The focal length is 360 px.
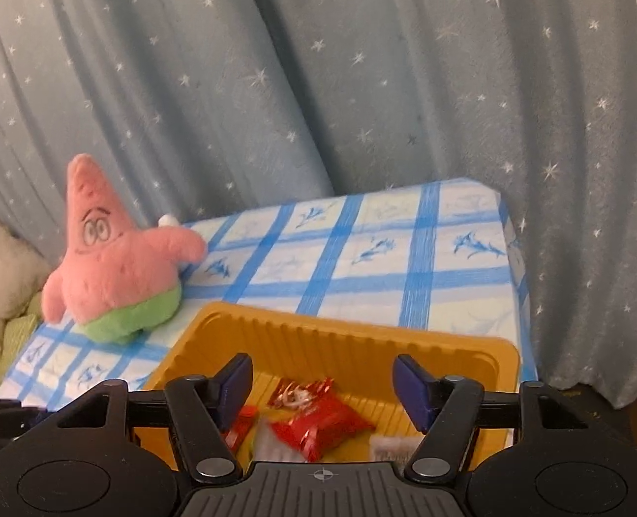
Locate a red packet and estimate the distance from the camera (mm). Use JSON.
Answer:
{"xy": [324, 427], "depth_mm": 234}

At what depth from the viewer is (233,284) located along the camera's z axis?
0.486 meters

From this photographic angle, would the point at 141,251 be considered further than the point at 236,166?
No

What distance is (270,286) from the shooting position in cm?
45.6

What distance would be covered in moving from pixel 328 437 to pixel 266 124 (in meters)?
0.458

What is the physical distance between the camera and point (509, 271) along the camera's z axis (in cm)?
33.8

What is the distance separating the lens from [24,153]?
782mm

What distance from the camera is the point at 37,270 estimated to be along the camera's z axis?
107.6cm

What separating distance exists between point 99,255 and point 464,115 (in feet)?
1.756

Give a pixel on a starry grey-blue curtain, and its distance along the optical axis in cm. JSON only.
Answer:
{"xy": [373, 81], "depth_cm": 53.2}

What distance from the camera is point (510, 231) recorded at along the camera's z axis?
0.438 metres

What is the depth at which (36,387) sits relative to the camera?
0.443 metres

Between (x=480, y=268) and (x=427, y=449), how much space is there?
33.0 centimetres

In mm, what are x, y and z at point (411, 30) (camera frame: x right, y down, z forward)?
(129, -324, 437)

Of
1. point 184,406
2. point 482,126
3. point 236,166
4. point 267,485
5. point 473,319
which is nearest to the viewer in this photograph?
point 267,485

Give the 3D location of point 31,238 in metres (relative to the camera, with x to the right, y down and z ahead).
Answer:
(-1.068, -0.086, 1.064)

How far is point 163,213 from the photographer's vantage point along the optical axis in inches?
30.78

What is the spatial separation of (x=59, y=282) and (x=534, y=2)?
2.523 feet

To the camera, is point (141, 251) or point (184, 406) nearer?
point (184, 406)
